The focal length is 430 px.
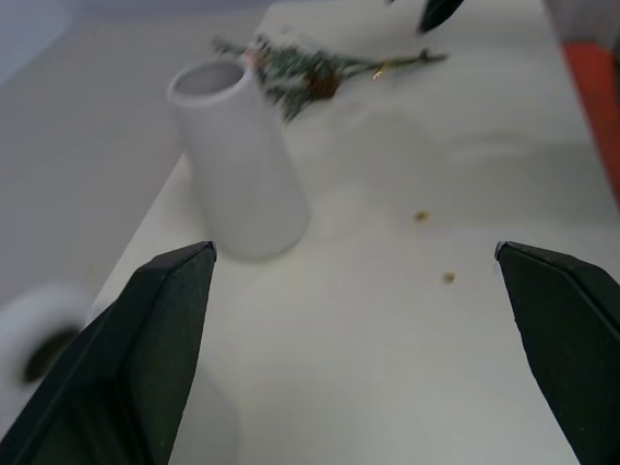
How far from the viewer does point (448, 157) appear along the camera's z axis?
38.7 cm

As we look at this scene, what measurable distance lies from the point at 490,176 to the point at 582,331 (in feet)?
1.036

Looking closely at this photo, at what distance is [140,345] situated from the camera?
0.065 meters

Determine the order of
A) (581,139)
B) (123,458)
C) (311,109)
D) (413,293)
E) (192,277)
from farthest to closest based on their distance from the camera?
1. (311,109)
2. (581,139)
3. (413,293)
4. (192,277)
5. (123,458)

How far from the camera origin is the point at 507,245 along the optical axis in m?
0.101

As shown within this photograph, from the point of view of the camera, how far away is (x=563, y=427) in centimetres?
7.8

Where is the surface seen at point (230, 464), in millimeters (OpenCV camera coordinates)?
(-45, 133, 245)

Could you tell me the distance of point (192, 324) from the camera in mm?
88

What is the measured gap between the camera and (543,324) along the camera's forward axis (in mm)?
85

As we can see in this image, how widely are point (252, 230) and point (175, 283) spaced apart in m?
0.252

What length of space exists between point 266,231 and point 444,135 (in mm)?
201

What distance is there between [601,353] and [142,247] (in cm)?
36.9

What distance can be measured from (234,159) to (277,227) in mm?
71

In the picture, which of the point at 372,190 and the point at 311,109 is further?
the point at 311,109

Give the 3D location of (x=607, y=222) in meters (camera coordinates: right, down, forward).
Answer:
(0.219, -0.008, 0.311)

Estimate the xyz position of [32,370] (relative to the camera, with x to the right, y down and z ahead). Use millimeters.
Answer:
(-109, 54, 168)

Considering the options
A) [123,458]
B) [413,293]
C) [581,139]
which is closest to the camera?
[123,458]

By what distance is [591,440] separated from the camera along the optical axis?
7.1 cm

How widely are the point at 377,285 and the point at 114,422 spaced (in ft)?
0.854

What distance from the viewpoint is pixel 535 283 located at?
0.087m

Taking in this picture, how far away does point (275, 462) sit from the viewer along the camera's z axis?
0.798 feet

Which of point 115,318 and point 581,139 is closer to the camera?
point 115,318

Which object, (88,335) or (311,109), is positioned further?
(311,109)
